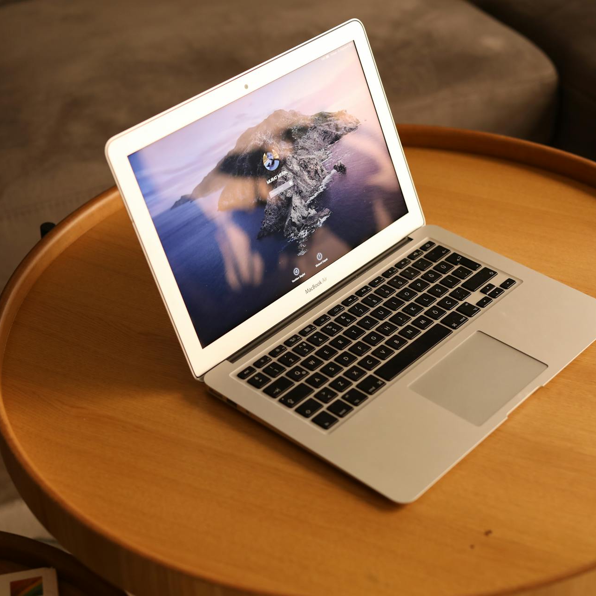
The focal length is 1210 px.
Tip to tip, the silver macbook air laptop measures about 37.8 cm.
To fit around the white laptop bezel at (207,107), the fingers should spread 26.6 cm.
